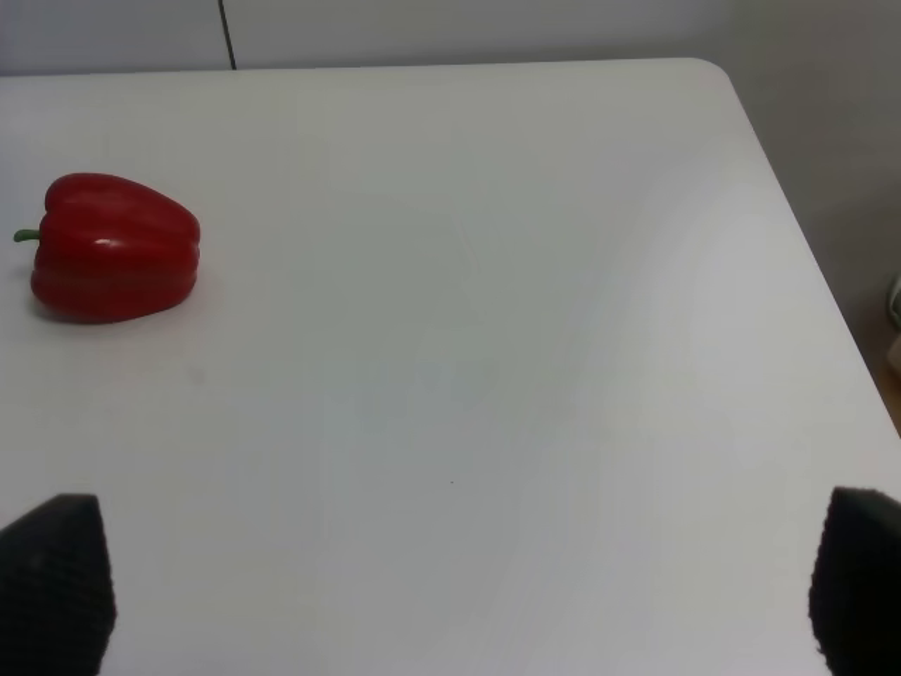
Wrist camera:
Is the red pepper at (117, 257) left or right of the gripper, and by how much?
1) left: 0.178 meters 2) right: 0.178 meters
1
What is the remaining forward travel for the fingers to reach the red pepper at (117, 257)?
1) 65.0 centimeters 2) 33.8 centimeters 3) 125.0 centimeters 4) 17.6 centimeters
2
